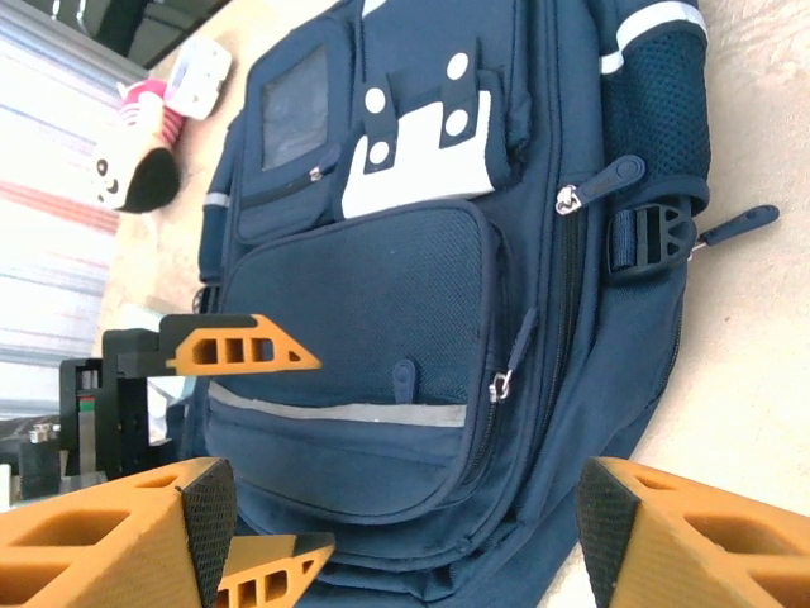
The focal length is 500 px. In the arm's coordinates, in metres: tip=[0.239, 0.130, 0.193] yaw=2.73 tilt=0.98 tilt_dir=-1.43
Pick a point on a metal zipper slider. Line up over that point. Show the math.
Metal zipper slider: pixel (625, 170)
Going straight down, the gripper lands at: (597, 473)
Gap right in the picture ~ 0.021 m
Gap up in the picture ~ 0.120 m
Picture right, in the arm's axes = (cos(yaw), sin(yaw)) = (cos(2.73), sin(2.73)) = (-0.916, 0.400)
Picture up, in the arm's axes = (-sin(yaw), cos(yaw)) = (-0.400, -0.916)
Move = gap right * picture right + gap up * picture up = 0.021 * (-0.916, 0.400) + 0.120 * (-0.400, -0.916) = (-0.067, -0.102) m
Target = tip + move = (0.239, 0.130) + (-0.067, -0.102) = (0.172, 0.028) m
Distance to move = sqrt((-0.067)**2 + (-0.102)**2) = 0.122 m
Lined up before the move (within 0.02 m)? 0.122 >= 0.02, so no
